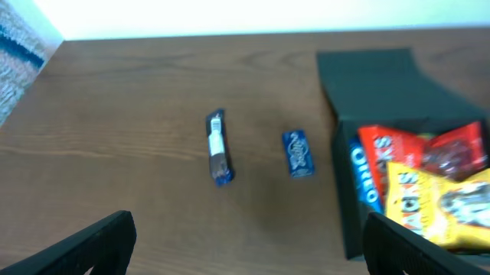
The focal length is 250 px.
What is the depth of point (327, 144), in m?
0.431
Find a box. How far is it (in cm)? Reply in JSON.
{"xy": [380, 92], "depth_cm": 43.2}
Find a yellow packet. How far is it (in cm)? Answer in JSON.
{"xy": [439, 206], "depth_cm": 29.8}
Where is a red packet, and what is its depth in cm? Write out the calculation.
Pixel: (392, 145)
Opposite edges: (369, 165), (423, 148)
Span in pixels = √((423 − 369)² + (165 − 148)²) = 57 px
True span ≈ 7.7 cm
Depth = focal length × true span ÷ span in pixels = 250 × 7.7 ÷ 57 = 33.8 cm
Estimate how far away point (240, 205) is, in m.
0.390
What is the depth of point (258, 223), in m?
0.373
